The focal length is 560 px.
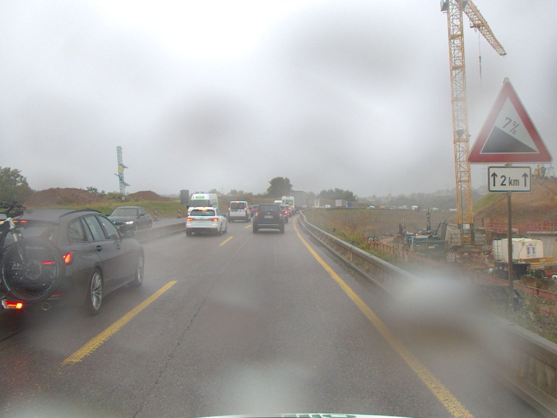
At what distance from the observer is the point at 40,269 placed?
240 inches

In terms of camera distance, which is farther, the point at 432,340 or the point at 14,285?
the point at 432,340

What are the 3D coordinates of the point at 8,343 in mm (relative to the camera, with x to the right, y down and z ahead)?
(-2793, 1324, 5847)

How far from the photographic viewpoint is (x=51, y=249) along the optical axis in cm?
617

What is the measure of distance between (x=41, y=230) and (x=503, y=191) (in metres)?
5.61

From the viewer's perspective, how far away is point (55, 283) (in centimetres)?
627

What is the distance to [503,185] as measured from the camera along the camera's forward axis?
23.7 ft

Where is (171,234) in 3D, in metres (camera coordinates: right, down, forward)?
(-5.18, 1.20, 27.22)

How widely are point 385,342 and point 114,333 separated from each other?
342cm

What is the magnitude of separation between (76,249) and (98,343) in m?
1.04

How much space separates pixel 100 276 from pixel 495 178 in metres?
5.03

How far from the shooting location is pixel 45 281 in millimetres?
6104

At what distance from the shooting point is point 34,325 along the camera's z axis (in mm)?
6025

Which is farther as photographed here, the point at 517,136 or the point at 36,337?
the point at 517,136

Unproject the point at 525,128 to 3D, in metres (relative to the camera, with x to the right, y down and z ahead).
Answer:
(3.20, -0.99, 7.25)

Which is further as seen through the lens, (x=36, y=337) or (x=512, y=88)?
(x=512, y=88)

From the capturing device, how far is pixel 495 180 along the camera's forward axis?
7202mm

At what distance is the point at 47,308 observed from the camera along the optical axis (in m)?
6.39

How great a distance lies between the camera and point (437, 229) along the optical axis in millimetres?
7378

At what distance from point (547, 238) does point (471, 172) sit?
237 ft

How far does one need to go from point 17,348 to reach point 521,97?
663 centimetres
